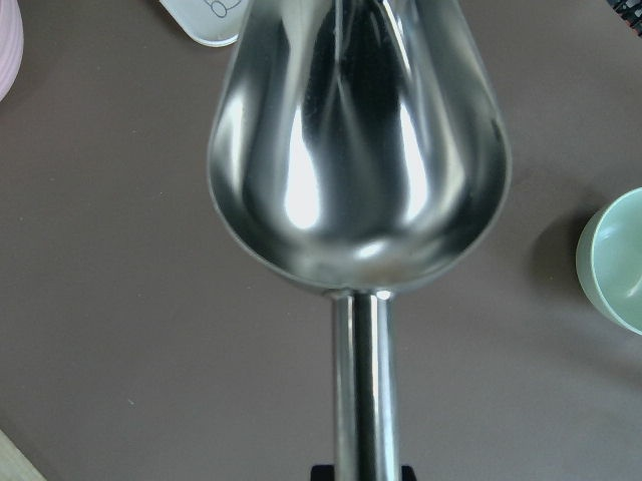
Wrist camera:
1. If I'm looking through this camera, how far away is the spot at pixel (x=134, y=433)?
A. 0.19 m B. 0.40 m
B
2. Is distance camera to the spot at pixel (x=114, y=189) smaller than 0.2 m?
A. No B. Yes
A
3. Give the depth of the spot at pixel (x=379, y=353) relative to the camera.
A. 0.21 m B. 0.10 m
B
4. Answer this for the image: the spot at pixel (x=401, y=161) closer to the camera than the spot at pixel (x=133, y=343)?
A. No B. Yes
B
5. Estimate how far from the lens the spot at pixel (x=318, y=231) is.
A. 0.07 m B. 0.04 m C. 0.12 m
C
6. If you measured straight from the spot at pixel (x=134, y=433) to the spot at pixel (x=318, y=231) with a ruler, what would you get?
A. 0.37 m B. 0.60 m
A
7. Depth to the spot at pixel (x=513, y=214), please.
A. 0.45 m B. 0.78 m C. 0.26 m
A
